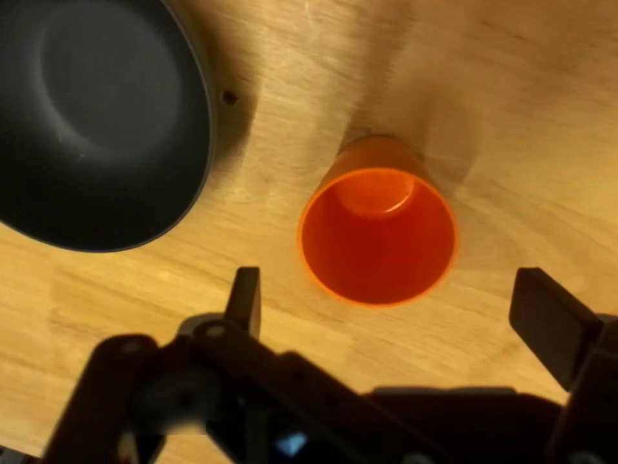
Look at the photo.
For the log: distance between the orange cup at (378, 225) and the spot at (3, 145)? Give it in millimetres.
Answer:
roughly 241 mm
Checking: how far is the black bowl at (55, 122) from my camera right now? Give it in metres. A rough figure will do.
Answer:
It's 0.31 m away.
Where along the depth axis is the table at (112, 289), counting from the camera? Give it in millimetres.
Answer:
The depth is 376 mm.
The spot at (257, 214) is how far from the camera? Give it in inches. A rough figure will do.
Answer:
The depth is 13 in.
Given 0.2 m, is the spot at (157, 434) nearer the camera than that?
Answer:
Yes.
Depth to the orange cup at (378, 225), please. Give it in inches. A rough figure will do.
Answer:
Close to 12 in.
